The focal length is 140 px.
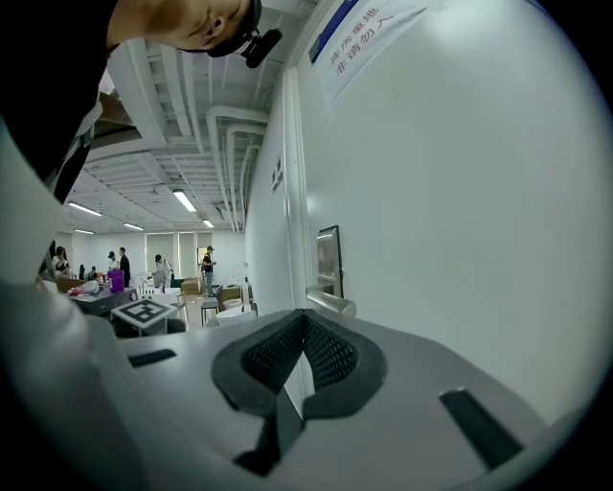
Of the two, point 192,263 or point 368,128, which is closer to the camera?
point 368,128

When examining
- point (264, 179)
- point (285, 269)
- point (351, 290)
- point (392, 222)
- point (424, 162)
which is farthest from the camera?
point (264, 179)

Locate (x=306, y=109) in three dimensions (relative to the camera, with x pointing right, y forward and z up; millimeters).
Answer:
(7, 377, 409)

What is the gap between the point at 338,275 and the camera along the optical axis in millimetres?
258

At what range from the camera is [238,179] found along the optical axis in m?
2.29

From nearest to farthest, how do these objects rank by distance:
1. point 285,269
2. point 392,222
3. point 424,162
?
point 424,162, point 392,222, point 285,269

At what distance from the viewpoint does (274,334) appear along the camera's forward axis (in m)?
0.07

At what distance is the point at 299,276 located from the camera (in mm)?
409

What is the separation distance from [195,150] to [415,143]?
86.21 inches

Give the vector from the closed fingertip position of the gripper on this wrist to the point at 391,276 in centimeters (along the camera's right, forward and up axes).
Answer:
(11.8, 6.0, 0.2)

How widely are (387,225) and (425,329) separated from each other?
0.437 feet

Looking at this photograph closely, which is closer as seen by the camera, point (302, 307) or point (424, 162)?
point (424, 162)

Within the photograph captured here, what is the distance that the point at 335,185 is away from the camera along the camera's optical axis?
0.27 m

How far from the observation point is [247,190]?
266.6 centimetres

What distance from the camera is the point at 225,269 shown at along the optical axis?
11.874ft

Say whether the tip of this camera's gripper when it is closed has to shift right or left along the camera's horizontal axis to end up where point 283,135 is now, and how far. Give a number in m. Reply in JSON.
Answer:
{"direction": "left", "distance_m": 0.074}

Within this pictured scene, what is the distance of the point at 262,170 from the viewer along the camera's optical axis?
1.18 m

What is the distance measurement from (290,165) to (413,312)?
1.612 ft

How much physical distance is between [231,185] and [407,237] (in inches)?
104.97

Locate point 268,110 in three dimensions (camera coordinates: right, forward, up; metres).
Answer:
(-0.316, 1.006, 1.102)

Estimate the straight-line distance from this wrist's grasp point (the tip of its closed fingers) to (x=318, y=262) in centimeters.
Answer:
21.5

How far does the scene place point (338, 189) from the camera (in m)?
0.26

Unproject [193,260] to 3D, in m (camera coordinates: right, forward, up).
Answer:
(-3.364, 3.734, -0.713)

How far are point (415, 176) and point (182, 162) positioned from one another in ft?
8.85

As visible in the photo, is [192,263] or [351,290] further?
[192,263]

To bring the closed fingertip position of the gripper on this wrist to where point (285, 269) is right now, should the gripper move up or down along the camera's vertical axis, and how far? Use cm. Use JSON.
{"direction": "down", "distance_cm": 8.3}

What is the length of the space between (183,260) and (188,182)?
8.915 feet
